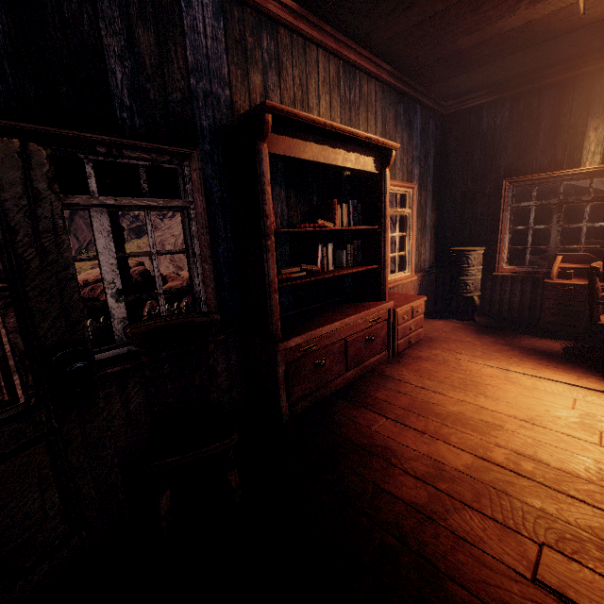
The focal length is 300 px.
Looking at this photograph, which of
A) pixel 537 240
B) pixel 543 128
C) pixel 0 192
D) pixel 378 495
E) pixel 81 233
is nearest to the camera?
pixel 0 192

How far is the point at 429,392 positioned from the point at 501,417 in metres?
0.67

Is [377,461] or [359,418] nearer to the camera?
[377,461]

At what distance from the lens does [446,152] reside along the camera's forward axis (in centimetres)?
581

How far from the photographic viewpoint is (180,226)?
18.0 meters

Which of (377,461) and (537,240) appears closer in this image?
(377,461)

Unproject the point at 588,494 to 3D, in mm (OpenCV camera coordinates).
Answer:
(1830, 1233, 1930)

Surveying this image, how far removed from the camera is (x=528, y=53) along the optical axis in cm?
410

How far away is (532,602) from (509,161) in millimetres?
5886

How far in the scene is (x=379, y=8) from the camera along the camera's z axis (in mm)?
3131

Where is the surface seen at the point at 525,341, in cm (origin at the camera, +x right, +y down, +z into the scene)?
(331, 58, 448)

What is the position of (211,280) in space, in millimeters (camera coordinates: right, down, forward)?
(-813, -191, 2723)

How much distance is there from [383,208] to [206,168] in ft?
7.01

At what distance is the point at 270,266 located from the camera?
8.36 feet

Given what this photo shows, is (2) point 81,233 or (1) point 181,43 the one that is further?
(2) point 81,233

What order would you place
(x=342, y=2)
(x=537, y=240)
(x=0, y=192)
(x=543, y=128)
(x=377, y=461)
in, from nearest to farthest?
(x=0, y=192) < (x=377, y=461) < (x=342, y=2) < (x=543, y=128) < (x=537, y=240)

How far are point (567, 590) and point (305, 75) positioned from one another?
4.44 meters

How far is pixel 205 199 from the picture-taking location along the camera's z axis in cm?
268

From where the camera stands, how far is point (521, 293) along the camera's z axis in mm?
5363

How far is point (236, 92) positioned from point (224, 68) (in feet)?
0.65

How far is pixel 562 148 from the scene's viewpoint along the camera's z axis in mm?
4672

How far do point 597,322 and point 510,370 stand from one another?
128 centimetres

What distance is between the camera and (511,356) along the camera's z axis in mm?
4000
